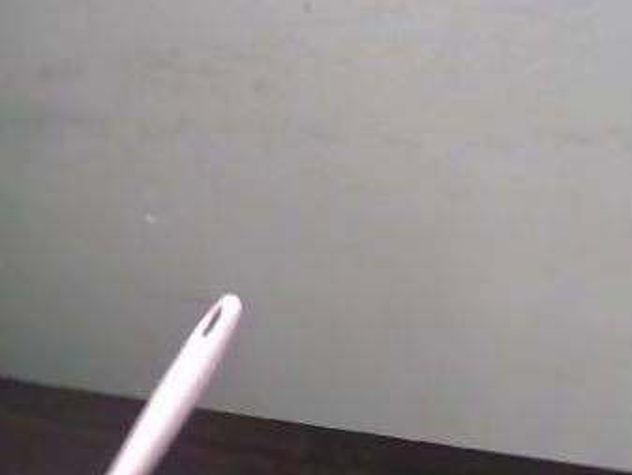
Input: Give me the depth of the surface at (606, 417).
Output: 76 cm
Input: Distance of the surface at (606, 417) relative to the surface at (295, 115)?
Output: 44 cm
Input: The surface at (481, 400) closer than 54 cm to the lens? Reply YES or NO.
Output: NO
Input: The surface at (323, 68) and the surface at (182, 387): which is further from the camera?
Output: The surface at (323, 68)
